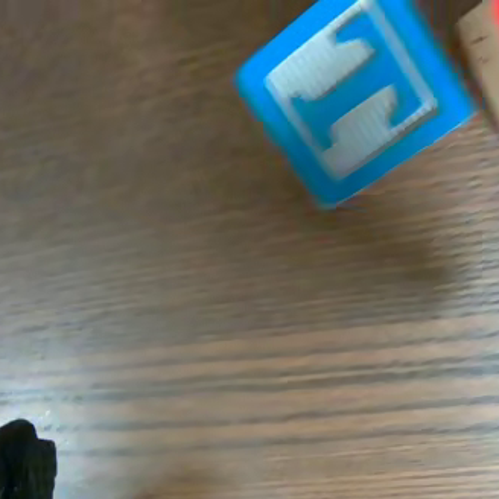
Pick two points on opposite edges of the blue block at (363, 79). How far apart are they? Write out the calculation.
True span ≈ 3.1 cm
Edges: (273, 140), (430, 35)
Apparent span = √((430 − 273)² + (140 − 35)²) = 189 px
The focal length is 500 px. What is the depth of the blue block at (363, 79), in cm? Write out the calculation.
Distance from the camera = focal length × true span / apparent span = 500 × 3.1 / 189 = 8.2 cm
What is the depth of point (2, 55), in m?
0.121
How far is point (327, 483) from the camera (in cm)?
15.3
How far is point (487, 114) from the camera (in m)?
0.111
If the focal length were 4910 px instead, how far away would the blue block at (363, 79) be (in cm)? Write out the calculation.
Distance from the camera = focal length × true span / apparent span = 4910 × 3.1 / 189 = 80.5 cm
